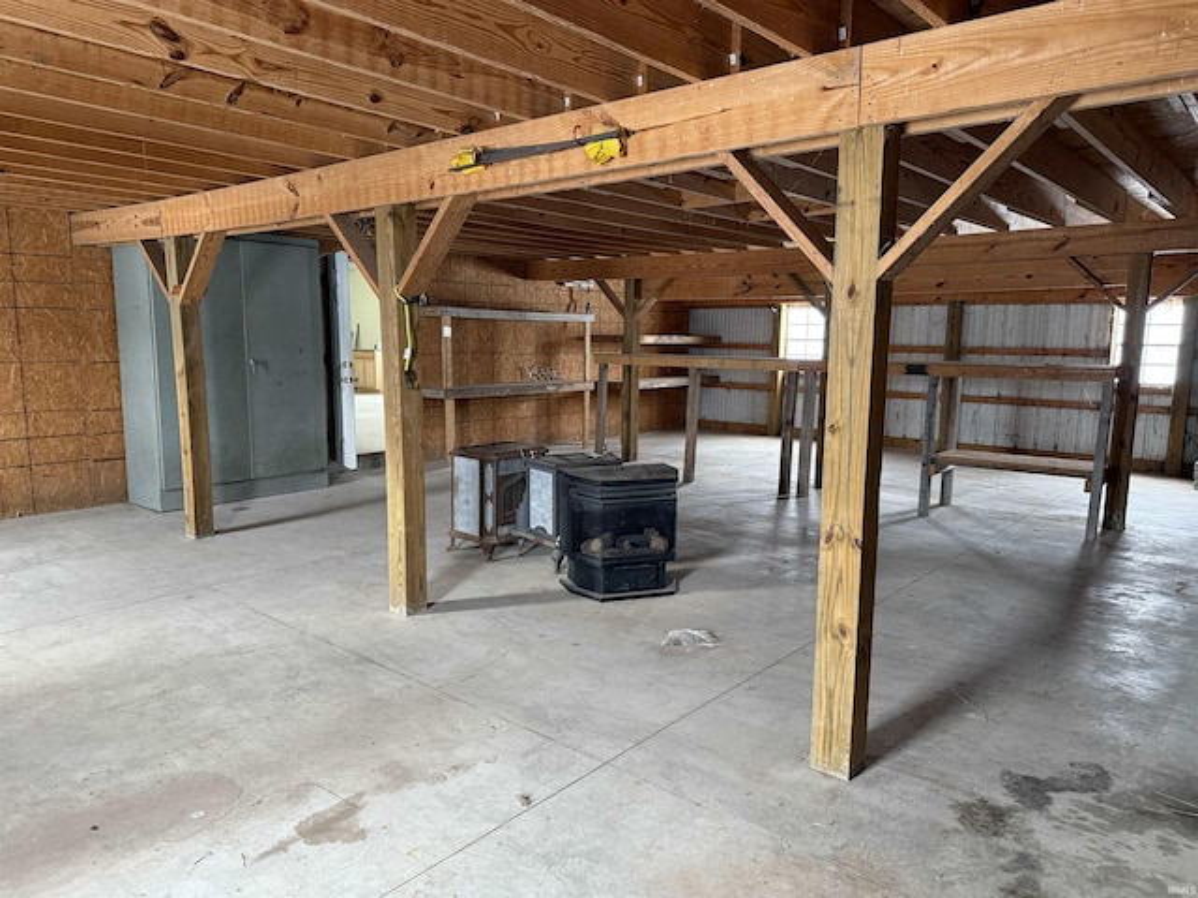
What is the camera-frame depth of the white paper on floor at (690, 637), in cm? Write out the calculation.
Edges: (661, 640), (719, 640)
True size parallel to the image plane ≈ 27.1 cm
Size in the image = 719 - 661 = 58 px
Focal length ≈ 800 px
Depth = focal length · true size / size in the image = 800 · 27.1 / 58 = 373.8 cm
